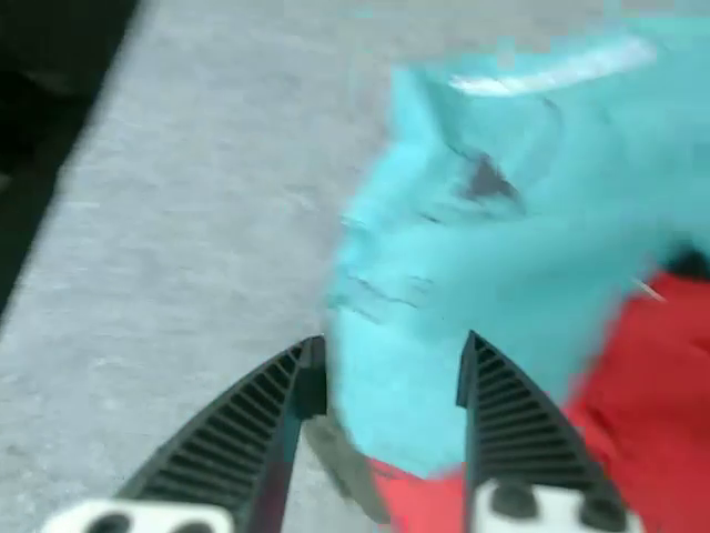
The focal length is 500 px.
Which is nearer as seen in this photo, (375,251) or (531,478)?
(531,478)

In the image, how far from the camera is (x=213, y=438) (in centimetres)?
9.3

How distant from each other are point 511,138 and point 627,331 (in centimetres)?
12.3

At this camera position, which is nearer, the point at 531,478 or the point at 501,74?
the point at 531,478

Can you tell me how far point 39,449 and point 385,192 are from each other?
0.990ft

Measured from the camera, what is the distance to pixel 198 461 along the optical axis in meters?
0.09

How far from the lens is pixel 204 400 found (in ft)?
1.06

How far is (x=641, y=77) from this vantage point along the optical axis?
279 millimetres

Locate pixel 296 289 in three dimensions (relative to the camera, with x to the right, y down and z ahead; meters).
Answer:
(-0.037, 0.014, 0.321)

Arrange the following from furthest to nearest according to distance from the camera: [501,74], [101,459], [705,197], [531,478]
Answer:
[101,459] → [501,74] → [705,197] → [531,478]

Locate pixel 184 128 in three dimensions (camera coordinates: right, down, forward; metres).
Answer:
(-0.123, -0.102, 0.366)

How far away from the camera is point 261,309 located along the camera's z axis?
325 millimetres

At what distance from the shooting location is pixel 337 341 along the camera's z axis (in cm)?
26.8

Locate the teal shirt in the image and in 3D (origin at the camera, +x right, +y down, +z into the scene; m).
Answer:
(521,233), at (0.083, -0.017, 0.248)

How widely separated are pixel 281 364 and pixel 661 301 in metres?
0.21

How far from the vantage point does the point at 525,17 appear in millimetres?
312

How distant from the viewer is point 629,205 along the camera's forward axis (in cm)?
24.9

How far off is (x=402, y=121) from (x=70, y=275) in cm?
26.5
